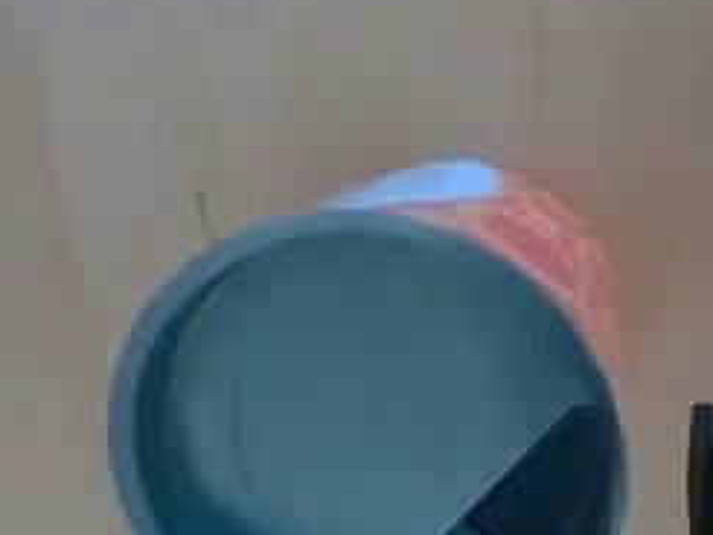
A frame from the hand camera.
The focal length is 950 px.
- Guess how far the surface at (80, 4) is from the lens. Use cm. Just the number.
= 18.3
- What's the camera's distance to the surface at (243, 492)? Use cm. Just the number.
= 13.6
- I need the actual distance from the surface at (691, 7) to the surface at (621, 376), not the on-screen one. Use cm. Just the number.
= 6.6
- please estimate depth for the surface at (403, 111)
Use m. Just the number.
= 0.169
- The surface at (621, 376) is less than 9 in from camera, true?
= yep
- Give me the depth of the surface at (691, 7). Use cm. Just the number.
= 15.0
